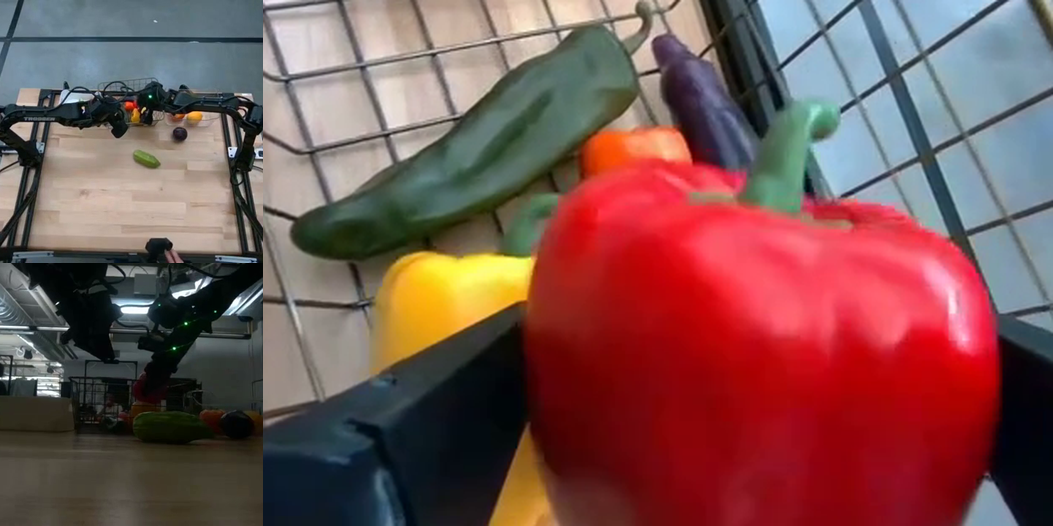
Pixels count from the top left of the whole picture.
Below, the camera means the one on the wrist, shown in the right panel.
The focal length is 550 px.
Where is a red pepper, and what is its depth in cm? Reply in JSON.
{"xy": [763, 324], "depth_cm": 7.5}
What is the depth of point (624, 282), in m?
0.080
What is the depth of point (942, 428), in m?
0.078
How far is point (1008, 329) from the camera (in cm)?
8.7
